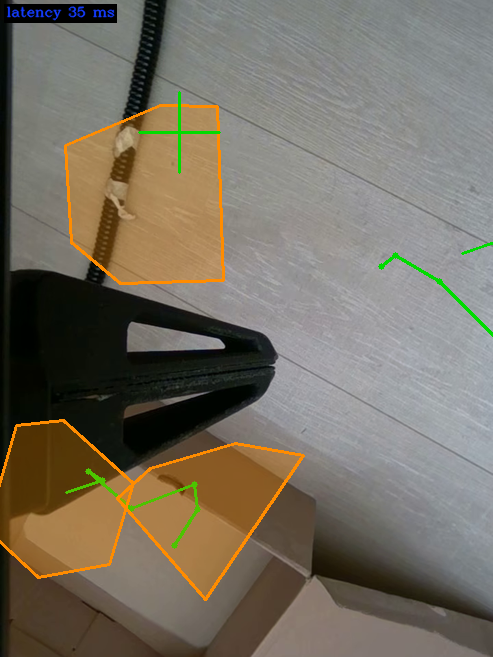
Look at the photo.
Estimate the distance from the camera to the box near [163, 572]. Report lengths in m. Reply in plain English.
Approximately 0.577 meters.
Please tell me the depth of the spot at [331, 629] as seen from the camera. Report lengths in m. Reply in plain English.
It's 0.423 meters away.
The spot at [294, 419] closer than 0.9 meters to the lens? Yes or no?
yes
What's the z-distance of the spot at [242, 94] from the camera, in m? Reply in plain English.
I'd estimate 0.469 meters.
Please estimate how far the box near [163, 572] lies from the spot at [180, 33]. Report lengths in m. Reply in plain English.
About 0.652 meters.
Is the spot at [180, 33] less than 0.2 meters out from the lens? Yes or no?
no
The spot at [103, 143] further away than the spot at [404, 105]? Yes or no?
yes
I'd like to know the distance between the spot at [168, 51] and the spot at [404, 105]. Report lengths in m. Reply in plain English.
Close to 0.261 meters.
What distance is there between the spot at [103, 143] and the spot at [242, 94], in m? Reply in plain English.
It comes to 0.171 meters.
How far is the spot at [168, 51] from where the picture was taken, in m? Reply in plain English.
0.477 meters from the camera.
